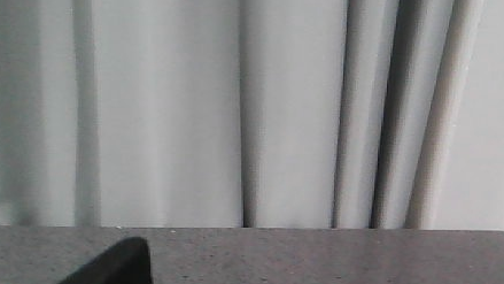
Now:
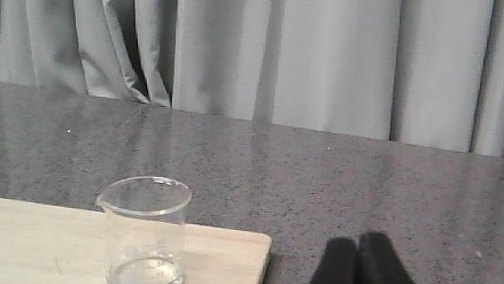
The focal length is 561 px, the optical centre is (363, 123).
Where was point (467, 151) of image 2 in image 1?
[329, 227]
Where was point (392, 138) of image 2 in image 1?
[245, 225]
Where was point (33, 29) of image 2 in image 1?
out of view
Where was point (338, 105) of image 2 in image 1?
[177, 198]
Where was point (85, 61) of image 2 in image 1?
out of view
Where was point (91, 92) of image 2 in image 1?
out of view
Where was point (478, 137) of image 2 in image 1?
[339, 210]
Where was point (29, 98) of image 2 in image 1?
out of view
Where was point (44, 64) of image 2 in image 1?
out of view
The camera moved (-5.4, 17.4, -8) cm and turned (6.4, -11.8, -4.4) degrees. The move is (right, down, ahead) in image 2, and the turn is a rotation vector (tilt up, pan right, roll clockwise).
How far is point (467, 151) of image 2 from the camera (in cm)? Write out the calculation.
Same point in image 1: (329, 227)
Lens distortion: small
Corrected for the turn = (329, 227) rotated by (-6.4, 11.8, 4.4) degrees = (435, 296)
Disparity in y = 296 - 151 = 145 px
Pixels from centre = 296 - 123 = 173 px
Depth = (focal length * move down - pixels from centre * move ahead) / disparity = (561 * 17.4 - 173 * (-8)) / 145 = (9761.4 - (-1384)) / 145 = 11145.4 / 145 = 76.9 cm
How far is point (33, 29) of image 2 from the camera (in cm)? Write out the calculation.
Same point in image 1: out of view, so can't triangulate
Estimated depth ≈ 72.1 cm
